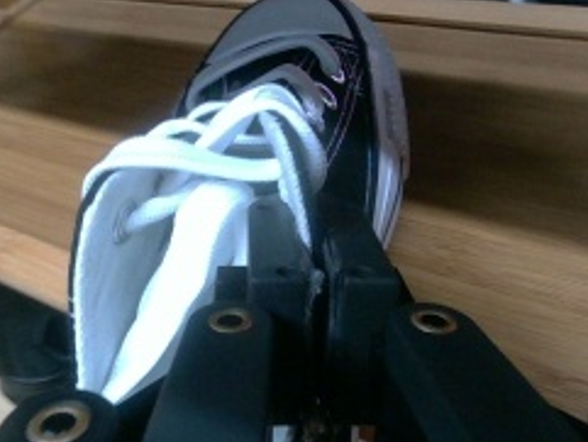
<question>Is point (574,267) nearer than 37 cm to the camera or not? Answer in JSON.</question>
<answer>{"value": true}</answer>
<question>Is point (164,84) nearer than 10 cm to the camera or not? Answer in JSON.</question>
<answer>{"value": false}</answer>
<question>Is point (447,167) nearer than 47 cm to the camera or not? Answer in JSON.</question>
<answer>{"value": true}</answer>
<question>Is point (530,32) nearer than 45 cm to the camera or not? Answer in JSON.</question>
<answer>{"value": true}</answer>
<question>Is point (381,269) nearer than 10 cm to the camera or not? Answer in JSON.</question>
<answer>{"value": true}</answer>
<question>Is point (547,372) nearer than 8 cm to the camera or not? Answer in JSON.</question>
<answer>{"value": false}</answer>
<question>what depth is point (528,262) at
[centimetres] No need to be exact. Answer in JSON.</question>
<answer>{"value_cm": 18}</answer>
